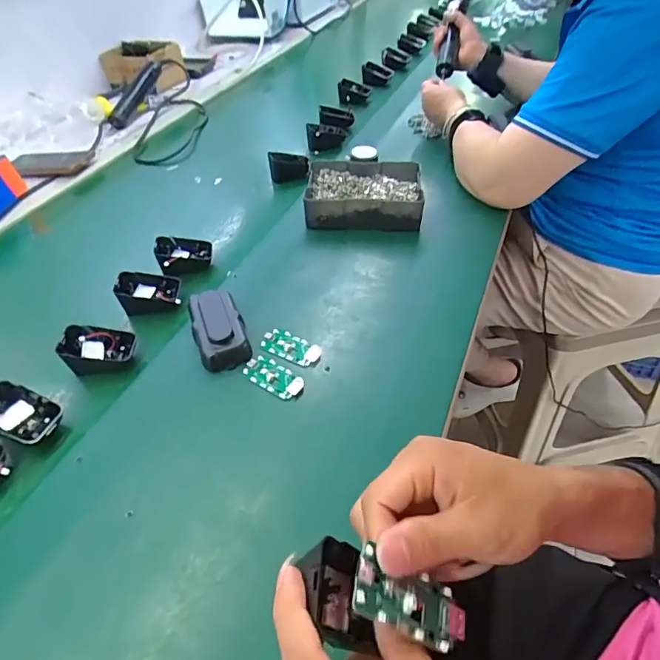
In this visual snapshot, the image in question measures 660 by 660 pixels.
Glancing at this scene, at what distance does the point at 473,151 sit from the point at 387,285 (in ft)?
0.808

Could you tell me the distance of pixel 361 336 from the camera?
1.688ft

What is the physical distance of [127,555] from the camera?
1.155 ft

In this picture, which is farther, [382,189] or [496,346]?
[496,346]

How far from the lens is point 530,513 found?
249 millimetres

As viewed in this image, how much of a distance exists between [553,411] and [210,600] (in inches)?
31.34

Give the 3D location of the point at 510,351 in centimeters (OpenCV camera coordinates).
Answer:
(50.2, 5.9, 132.1)

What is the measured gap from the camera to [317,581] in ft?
0.738

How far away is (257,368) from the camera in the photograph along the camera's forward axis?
475 mm

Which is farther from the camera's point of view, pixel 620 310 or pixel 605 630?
pixel 620 310

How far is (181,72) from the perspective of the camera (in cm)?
113.4

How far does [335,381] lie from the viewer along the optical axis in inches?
18.25

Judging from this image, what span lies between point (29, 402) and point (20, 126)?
774mm

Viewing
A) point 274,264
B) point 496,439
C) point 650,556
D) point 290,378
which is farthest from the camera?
point 496,439

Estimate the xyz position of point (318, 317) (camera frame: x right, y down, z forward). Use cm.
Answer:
(-1.3, -1.4, 53.2)

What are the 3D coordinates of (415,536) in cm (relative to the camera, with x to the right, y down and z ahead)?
(4.2, 10.1, 23.3)

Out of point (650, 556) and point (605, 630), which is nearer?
point (650, 556)

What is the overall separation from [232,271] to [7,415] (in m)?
0.286

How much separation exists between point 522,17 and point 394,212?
1279 millimetres

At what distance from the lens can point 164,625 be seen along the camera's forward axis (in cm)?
31.7

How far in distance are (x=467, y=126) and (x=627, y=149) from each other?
0.689 ft

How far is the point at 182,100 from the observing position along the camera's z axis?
107.9 cm

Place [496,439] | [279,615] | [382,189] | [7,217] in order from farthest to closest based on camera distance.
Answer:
[496,439], [7,217], [382,189], [279,615]
